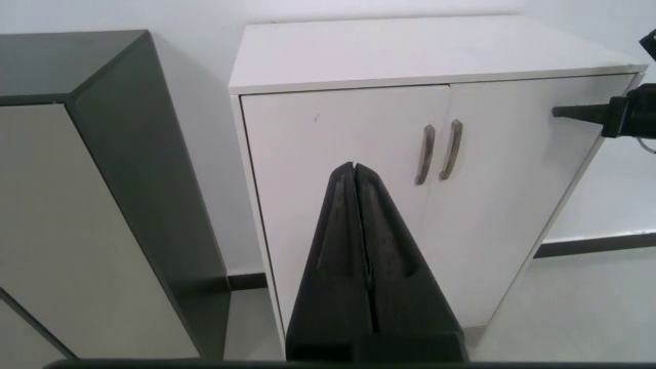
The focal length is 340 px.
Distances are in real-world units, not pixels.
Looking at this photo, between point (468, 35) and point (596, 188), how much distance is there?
723 millimetres

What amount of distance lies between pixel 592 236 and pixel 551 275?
0.718 ft

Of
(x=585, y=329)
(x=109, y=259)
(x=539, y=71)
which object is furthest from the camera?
(x=585, y=329)

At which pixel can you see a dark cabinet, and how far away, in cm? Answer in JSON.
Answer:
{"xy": [113, 154], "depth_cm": 41.1}

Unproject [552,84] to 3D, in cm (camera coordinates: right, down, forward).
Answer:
(25.8, -11.9, 38.0)

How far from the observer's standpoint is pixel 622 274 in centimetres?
101.4

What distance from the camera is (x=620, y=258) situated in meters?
1.050

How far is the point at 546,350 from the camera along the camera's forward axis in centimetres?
86.1

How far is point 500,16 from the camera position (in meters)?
0.572

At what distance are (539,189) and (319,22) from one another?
0.426m

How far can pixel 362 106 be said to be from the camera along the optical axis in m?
0.364

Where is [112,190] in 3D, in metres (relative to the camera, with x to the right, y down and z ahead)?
(-0.256, 0.001, 0.407)

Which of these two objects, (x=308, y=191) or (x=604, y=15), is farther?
(x=604, y=15)

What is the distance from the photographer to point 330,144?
1.278 feet

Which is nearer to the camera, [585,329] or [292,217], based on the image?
[292,217]

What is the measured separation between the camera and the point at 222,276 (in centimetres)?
89.3

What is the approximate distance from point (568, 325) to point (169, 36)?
1154mm

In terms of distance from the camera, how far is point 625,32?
2.076 feet
